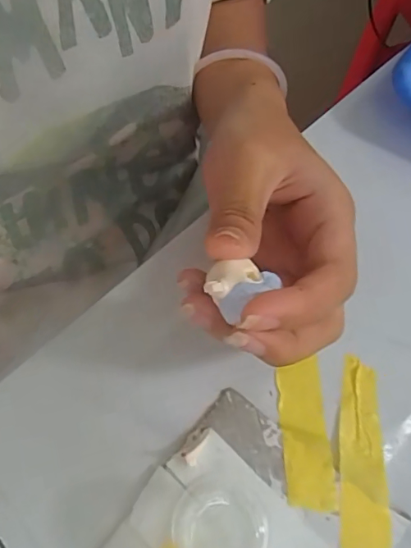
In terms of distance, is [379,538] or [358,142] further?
[358,142]

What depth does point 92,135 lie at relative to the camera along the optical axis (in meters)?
0.274

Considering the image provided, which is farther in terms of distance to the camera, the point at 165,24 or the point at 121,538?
the point at 165,24

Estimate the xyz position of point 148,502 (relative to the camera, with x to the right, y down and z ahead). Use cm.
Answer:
(-2.3, 9.2, 19.9)

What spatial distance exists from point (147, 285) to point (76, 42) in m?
0.122

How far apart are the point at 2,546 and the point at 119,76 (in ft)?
0.726

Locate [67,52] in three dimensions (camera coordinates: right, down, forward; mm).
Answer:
(-66, -106, 226)

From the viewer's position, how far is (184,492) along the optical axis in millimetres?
198

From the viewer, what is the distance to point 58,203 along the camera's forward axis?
0.309m

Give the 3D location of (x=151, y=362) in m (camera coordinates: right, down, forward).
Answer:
(-0.025, 0.041, 0.229)

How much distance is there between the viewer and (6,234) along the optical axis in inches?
11.84

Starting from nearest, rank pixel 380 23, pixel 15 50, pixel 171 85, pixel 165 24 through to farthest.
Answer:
pixel 15 50 < pixel 165 24 < pixel 171 85 < pixel 380 23

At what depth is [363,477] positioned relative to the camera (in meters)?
0.199

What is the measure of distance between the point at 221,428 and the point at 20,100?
0.587 feet

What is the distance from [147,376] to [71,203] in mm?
144

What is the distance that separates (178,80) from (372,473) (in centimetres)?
22.6

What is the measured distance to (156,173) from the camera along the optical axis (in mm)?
341

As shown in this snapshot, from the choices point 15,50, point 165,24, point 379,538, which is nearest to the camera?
point 379,538

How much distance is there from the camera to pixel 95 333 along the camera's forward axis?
0.773 feet

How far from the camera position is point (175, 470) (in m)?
0.202

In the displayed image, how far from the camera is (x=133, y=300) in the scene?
242 millimetres

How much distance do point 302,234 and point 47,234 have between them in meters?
0.191

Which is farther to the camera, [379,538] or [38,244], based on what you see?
[38,244]
